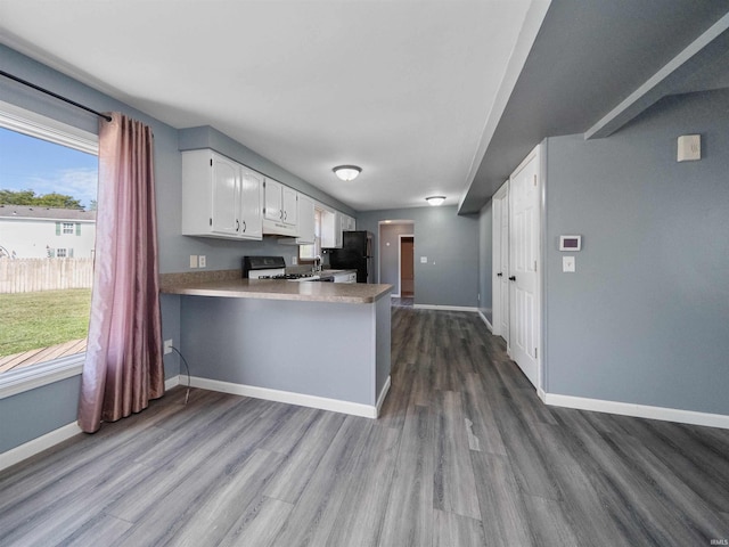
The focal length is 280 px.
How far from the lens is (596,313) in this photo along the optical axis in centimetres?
212

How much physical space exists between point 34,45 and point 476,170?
344 cm

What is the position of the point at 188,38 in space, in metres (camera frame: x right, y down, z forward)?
(-0.92, -1.23, 1.45)

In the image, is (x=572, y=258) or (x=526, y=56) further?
(x=572, y=258)

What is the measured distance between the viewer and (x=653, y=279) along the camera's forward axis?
6.61ft

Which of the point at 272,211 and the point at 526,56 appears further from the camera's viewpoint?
the point at 272,211

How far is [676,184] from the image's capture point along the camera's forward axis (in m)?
1.96

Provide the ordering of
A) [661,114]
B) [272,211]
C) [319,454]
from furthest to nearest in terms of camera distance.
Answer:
1. [272,211]
2. [661,114]
3. [319,454]

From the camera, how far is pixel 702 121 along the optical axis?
6.22 ft

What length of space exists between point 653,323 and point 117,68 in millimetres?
3979

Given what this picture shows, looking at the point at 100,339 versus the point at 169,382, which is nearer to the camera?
the point at 100,339

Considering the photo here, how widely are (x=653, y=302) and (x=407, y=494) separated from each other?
2.18m

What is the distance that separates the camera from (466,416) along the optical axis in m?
2.06

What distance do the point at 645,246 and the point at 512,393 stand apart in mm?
1513

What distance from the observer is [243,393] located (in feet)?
7.78

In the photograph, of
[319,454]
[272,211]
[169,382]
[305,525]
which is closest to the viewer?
[305,525]

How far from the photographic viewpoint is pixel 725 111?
6.06ft

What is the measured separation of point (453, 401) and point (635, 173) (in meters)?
2.20

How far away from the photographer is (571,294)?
218 cm

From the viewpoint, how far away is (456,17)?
1.31 m

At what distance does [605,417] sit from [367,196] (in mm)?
4226

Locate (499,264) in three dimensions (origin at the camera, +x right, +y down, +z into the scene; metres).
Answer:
(2.04, -0.13, 4.18)

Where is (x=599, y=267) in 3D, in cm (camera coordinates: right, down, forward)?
(180, -5, 212)
